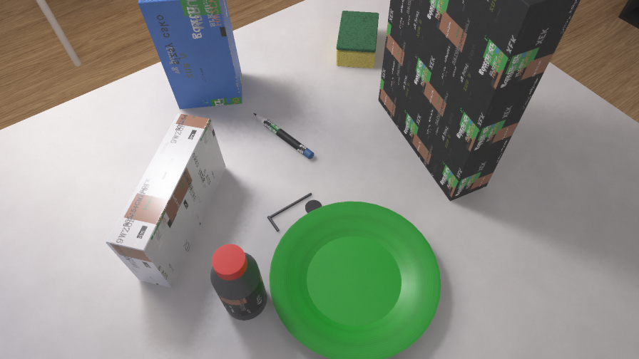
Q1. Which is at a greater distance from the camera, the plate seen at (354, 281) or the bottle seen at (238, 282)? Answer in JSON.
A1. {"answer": "plate"}

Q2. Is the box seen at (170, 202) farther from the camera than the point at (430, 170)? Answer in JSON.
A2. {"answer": false}

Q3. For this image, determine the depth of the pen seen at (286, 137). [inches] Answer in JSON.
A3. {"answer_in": 24.1}

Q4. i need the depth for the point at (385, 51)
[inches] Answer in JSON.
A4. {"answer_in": 22.9}

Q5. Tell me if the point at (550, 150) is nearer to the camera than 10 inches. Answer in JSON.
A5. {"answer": false}

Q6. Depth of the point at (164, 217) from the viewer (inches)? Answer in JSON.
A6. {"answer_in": 17.9}

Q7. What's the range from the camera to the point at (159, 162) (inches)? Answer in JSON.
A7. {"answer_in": 19.1}

